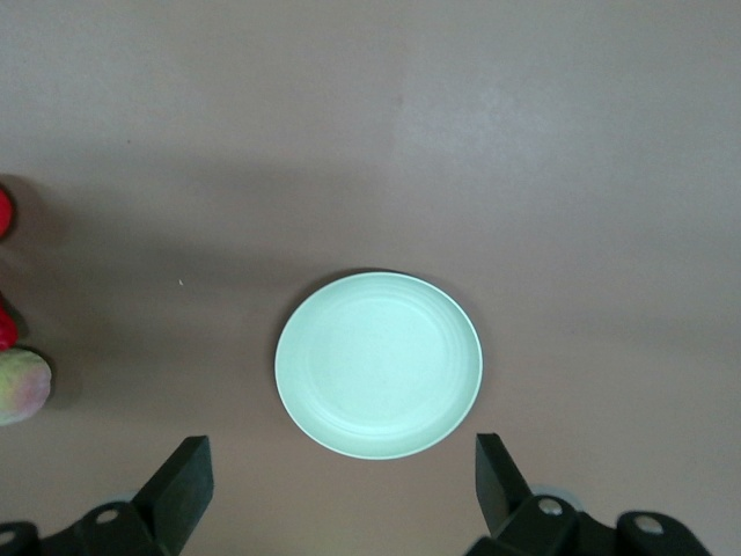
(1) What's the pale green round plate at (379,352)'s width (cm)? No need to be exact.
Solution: 22 cm
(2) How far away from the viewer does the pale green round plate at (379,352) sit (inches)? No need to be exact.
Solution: Approximately 20 in.
